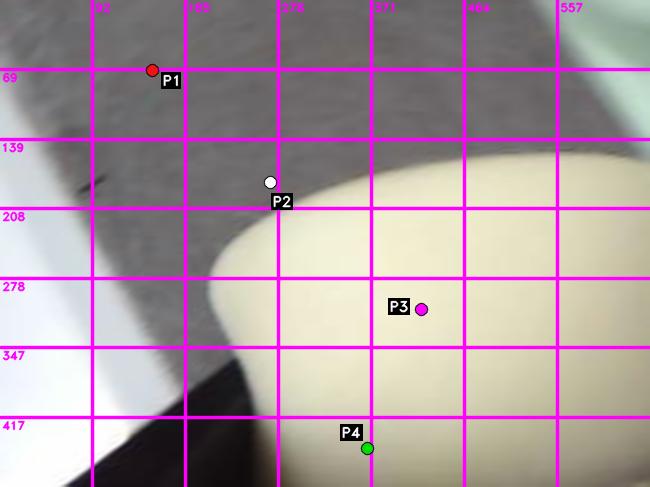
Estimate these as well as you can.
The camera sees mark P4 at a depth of 10 centimeters.
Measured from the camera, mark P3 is 10 centimeters away.
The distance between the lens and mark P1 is 32 centimeters.
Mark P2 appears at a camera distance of 31 centimeters.
